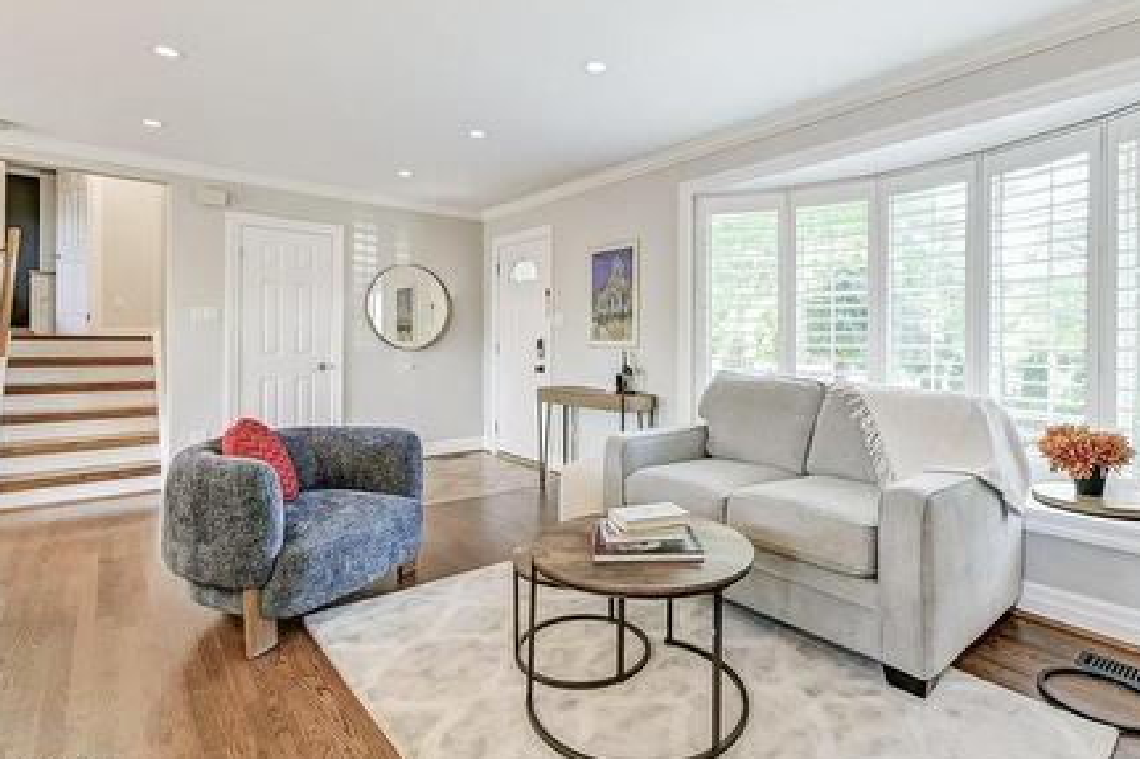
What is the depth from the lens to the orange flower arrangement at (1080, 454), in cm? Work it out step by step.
Edges: (1037, 446), (1135, 456)
Physical size across the view ≈ 30.7 cm
Size in pixels = √((1135 − 1037)² + (456 − 446)²) = 99 px
Focal length ≈ 610 px
Distance from the camera = focal length × physical size ÷ size in pixels = 610 × 30.7 ÷ 99 = 189.2 cm
